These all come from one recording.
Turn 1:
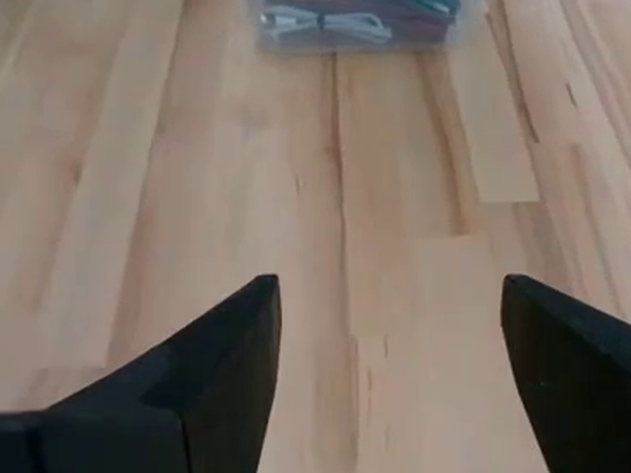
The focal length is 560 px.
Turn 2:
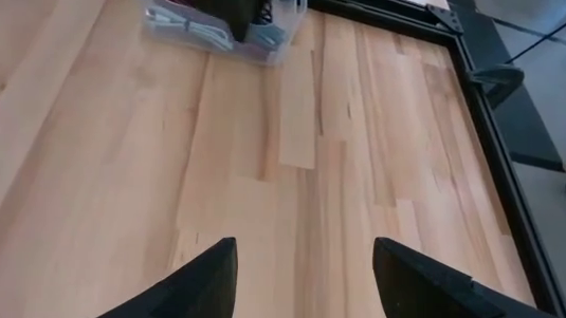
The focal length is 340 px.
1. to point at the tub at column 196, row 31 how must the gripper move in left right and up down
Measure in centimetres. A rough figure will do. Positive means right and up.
[-11, 9]
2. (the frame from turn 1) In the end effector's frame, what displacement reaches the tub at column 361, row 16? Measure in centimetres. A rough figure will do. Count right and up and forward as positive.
[0, 4, 38]
